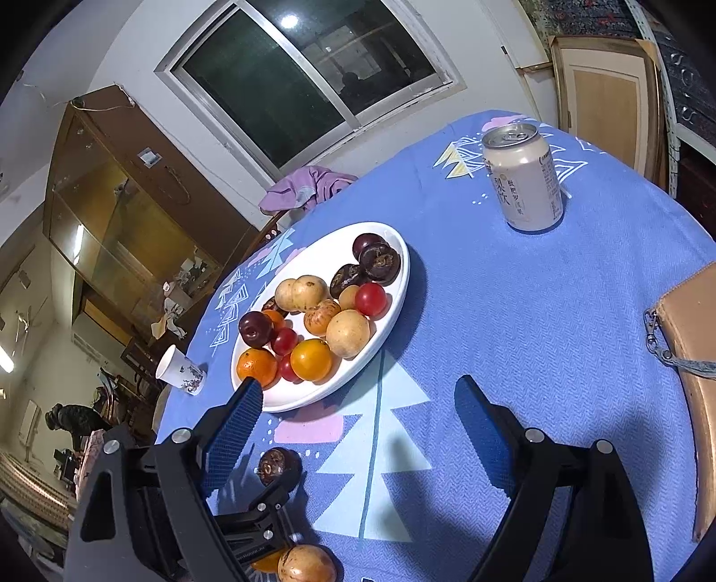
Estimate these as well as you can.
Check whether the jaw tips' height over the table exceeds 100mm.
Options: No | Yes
No
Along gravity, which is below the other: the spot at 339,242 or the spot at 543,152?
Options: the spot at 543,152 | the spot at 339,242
the spot at 339,242
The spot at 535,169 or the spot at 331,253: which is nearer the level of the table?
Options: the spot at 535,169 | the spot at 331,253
the spot at 331,253
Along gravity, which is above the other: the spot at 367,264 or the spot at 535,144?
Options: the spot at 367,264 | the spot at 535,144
the spot at 535,144
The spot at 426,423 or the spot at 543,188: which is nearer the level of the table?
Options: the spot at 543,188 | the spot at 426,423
the spot at 426,423
